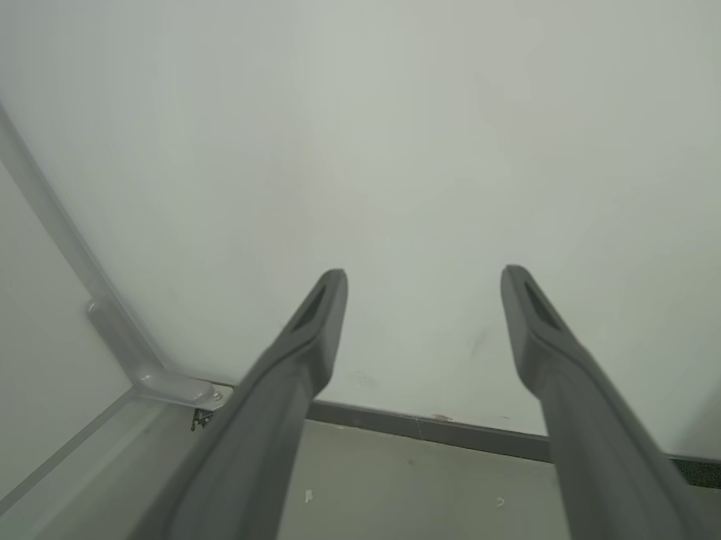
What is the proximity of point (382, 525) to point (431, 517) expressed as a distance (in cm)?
6.0

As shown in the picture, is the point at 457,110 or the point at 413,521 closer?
the point at 457,110

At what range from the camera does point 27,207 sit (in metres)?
0.582

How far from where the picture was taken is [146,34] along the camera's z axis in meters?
0.389

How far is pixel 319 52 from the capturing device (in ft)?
1.062

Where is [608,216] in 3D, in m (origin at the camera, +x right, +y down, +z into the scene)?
(0.197, -0.042, 0.290)

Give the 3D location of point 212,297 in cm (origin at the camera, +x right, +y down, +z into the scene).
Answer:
(-21.0, 3.8, 58.2)

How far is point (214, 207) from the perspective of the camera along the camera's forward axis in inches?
18.86

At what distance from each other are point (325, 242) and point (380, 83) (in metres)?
0.180

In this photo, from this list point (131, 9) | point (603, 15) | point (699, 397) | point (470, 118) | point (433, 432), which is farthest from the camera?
point (433, 432)

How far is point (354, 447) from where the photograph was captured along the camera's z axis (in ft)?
1.907

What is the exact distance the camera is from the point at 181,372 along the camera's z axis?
2.437ft

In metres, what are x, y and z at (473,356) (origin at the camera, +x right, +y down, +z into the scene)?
(0.129, 0.098, 0.435)

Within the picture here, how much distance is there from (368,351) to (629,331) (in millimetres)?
297

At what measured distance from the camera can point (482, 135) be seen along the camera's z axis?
0.301m

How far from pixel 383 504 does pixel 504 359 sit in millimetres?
250

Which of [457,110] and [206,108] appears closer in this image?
[457,110]

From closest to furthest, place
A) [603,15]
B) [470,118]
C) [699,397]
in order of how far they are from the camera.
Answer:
[603,15] < [470,118] < [699,397]

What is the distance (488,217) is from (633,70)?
0.149m

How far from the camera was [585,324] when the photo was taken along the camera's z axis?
35.0 centimetres

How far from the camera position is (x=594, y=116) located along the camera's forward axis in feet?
0.847

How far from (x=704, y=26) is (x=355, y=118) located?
0.826 ft

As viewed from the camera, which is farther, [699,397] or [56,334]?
[56,334]
